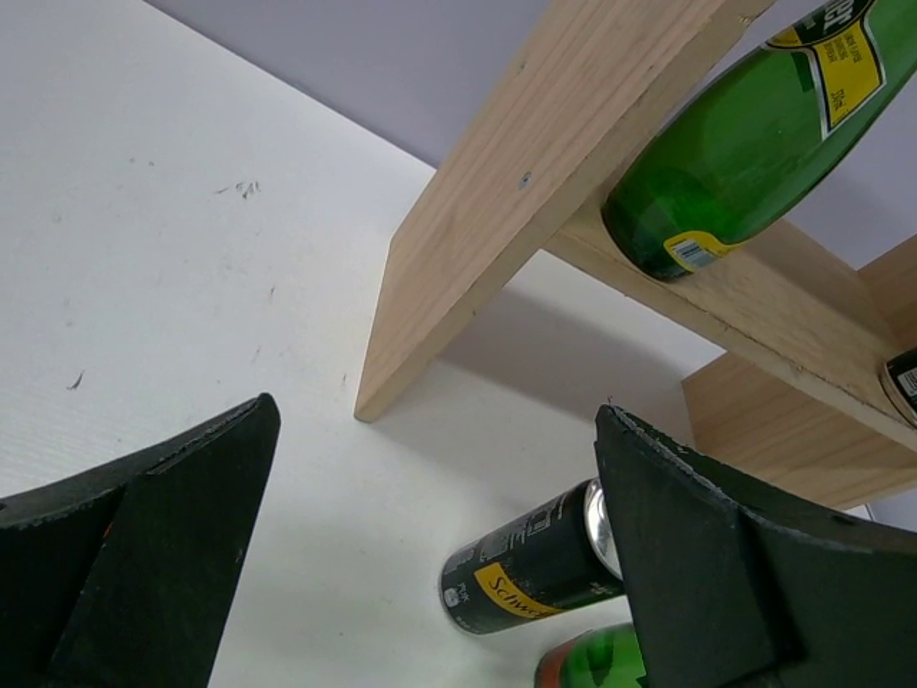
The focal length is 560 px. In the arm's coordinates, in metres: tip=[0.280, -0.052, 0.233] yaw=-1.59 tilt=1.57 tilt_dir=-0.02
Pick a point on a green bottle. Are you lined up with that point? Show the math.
Green bottle: pixel (750, 146)
Where the gripper would land if lowered straight down: (229, 604)
Gap right in the picture ≈ 0.107 m
Gap up in the picture ≈ 0.131 m
Picture right, in the arm's axes = (cos(yaw), sin(yaw)) = (cos(-1.59), sin(-1.59)) = (-0.019, -1.000)
Picture up, in the arm's axes = (-sin(yaw), cos(yaw)) = (1.000, -0.019)
Move = gap right · picture right + gap up · picture up = 0.107 · (-0.019, -1.000) + 0.131 · (1.000, -0.019) = (0.129, -0.109) m
New position = tip + move = (0.280, -0.052) + (0.129, -0.109) = (0.409, -0.161) m
Distance to move = √(0.129² + (-0.109)²) = 0.169 m
Lined up (within 0.02 m)? 0.169 ≥ 0.02, so no
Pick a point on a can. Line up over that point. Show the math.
Can: pixel (546, 565)
Where the gripper would land if lowered straight down: (229, 604)
Gap right in the picture ≈ 0.129 m
Gap up in the picture ≈ 0.014 m
Picture right, in the arm's axes = (cos(yaw), sin(yaw)) = (cos(-1.59), sin(-1.59)) = (-0.019, -1.000)
Picture up, in the arm's axes = (-sin(yaw), cos(yaw)) = (1.000, -0.019)
Move = gap right · picture right + gap up · picture up = 0.129 · (-0.019, -1.000) + 0.014 · (1.000, -0.019) = (0.012, -0.129) m
New position = tip + move = (0.280, -0.052) + (0.012, -0.129) = (0.292, -0.181) m
Distance to move = √(0.012² + (-0.129)²) = 0.130 m
Already lined up (within 0.02 m)? 0.130 ≥ 0.02, so no
